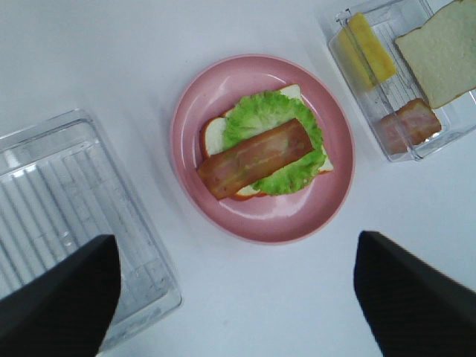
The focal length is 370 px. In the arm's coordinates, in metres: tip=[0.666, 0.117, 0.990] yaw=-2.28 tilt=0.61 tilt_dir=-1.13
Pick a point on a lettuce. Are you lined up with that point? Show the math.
Lettuce: pixel (260, 111)
Going straight down, the gripper lands at: (158, 241)
Offset right in the image: about 0.100 m
Offset up in the image: about 0.137 m
Image right, in the arm's axes = (cos(yaw), sin(yaw)) = (cos(-2.28), sin(-2.28)) = (-0.651, -0.759)
Image up, in the arm's axes = (-sin(yaw), cos(yaw)) = (0.759, -0.651)
Move = offset right * image right + offset up * image up = 0.100 * (-0.651, -0.759) + 0.137 * (0.759, -0.651) = (0.039, -0.165) m
Target = tip + move = (0.666, 0.117) + (0.039, -0.165) = (0.705, -0.048) m
Distance to move = sqrt(0.039^2 + (-0.165)^2) = 0.170 m
Lined up (within 0.02 m)? 0.170 >= 0.02, so no
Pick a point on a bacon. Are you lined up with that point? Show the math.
Bacon: pixel (230, 170)
Going straight down, the gripper lands at: (158, 241)
Offset right in the image: about 0.065 m
Offset up in the image: about 0.069 m
Image right, in the arm's axes = (cos(yaw), sin(yaw)) = (cos(-2.28), sin(-2.28)) = (-0.651, -0.759)
Image up, in the arm's axes = (-sin(yaw), cos(yaw)) = (0.759, -0.651)
Move = offset right * image right + offset up * image up = 0.065 * (-0.651, -0.759) + 0.069 * (0.759, -0.651) = (0.010, -0.094) m
Target = tip + move = (0.666, 0.117) + (0.010, -0.094) = (0.676, 0.023) m
Distance to move = sqrt(0.010^2 + (-0.094)^2) = 0.095 m
Lined up (within 0.02 m)? 0.095 >= 0.02, so no
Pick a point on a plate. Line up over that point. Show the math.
Plate: pixel (288, 217)
Going straight down, the gripper lands at: (158, 241)
Offset right in the image: about 0.139 m
Offset up in the image: about 0.026 m
Image right, in the arm's axes = (cos(yaw), sin(yaw)) = (cos(-2.28), sin(-2.28)) = (-0.651, -0.759)
Image up, in the arm's axes = (-sin(yaw), cos(yaw)) = (0.759, -0.651)
Move = offset right * image right + offset up * image up = 0.139 * (-0.651, -0.759) + 0.026 * (0.759, -0.651) = (-0.071, -0.122) m
Target = tip + move = (0.666, 0.117) + (-0.071, -0.122) = (0.595, -0.005) m
Distance to move = sqrt((-0.071)^2 + (-0.122)^2) = 0.141 m
Lined up before the move (within 0.02 m)? 0.141 >= 0.02, so no
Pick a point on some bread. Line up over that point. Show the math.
Bread: pixel (439, 51)
Going straight down, the gripper lands at: (158, 241)
Offset right in the image: about 0.324 m
Offset up in the image: about 0.229 m
Image right, in the arm's axes = (cos(yaw), sin(yaw)) = (cos(-2.28), sin(-2.28)) = (-0.651, -0.759)
Image up, in the arm's axes = (-sin(yaw), cos(yaw)) = (0.759, -0.651)
Move = offset right * image right + offset up * image up = 0.324 * (-0.651, -0.759) + 0.229 * (0.759, -0.651) = (-0.037, -0.395) m
Target = tip + move = (0.666, 0.117) + (-0.037, -0.395) = (0.629, -0.278) m
Distance to move = sqrt((-0.037)^2 + (-0.395)^2) = 0.397 m
Lined up before the move (within 0.02 m)? 0.397 >= 0.02, so no
